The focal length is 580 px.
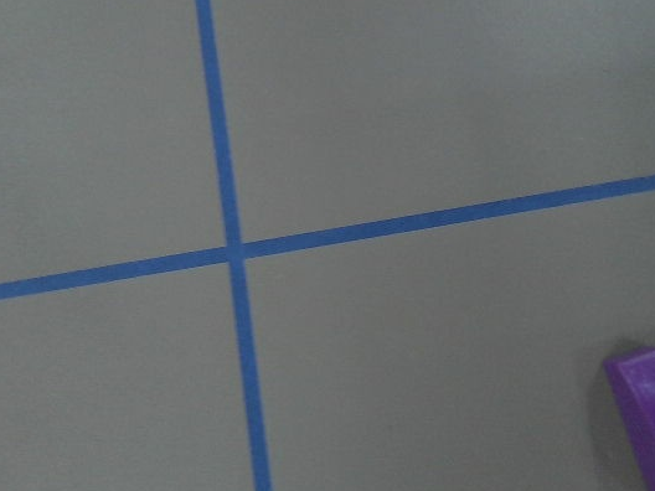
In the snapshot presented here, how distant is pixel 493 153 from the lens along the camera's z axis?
371 millimetres

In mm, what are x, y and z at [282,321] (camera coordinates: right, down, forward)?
(-28, 47, 359)

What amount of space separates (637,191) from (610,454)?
6.55 inches

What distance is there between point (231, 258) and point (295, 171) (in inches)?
2.70

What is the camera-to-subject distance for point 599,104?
0.375 meters

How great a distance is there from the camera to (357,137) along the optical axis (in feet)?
1.221

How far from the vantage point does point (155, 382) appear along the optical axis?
354 millimetres

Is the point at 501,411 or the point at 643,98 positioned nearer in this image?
the point at 501,411

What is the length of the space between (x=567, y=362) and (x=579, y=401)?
0.079 ft

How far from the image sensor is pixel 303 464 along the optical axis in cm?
34.9

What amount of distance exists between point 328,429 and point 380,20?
0.266m

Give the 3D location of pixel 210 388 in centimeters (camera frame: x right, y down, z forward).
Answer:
(-7.1, 8.7, 35.4)

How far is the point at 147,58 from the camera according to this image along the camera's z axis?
378 mm

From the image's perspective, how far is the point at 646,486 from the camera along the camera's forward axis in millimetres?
345

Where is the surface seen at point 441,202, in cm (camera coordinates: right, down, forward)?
(7.3, -2.7, 36.7)

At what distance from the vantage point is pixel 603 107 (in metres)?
0.375

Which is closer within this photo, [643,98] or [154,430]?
[154,430]

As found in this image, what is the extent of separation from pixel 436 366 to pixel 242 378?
0.389ft

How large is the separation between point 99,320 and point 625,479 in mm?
335

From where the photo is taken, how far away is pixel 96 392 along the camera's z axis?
0.353 metres

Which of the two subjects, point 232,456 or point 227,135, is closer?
point 232,456
